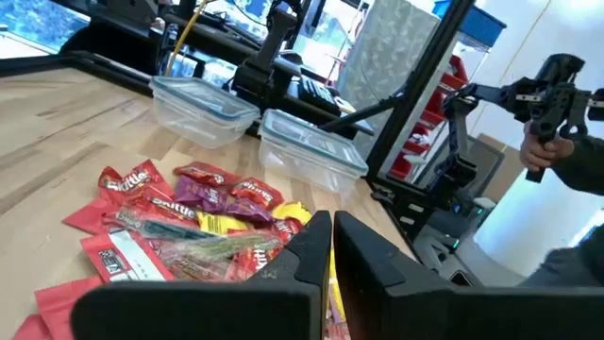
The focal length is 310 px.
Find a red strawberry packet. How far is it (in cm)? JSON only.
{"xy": [58, 297], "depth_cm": 21.5}
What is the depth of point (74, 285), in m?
0.23
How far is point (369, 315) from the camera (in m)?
0.07
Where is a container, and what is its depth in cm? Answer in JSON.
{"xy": [198, 110], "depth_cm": 54.6}
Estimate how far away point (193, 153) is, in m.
0.51
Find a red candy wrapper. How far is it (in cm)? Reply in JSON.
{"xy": [252, 189], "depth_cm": 44.3}
